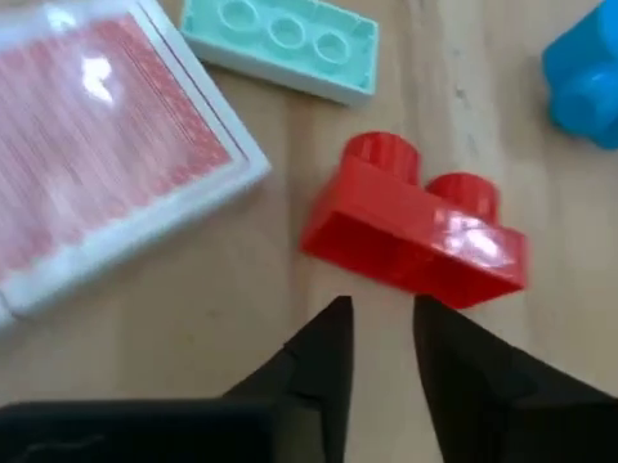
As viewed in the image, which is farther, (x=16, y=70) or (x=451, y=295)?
(x=451, y=295)

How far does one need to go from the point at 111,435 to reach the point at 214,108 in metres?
0.096

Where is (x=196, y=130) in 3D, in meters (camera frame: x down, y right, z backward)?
(-0.027, -0.030, -0.115)

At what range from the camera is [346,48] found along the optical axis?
0.144 metres

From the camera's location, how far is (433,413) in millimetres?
86

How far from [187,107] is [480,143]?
116 millimetres

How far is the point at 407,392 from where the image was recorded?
5.13 inches

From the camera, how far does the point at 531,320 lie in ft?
0.496

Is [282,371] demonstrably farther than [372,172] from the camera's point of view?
No

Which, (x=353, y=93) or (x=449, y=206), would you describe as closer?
(x=449, y=206)

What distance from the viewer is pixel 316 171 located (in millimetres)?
142

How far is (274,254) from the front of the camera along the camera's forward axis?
0.130 m

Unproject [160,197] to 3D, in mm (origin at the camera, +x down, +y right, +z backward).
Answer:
(-8, -37, -107)

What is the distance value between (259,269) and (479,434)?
80 millimetres

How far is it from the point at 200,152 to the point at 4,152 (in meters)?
0.043

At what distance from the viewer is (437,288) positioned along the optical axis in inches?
5.27

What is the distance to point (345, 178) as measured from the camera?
0.111 m
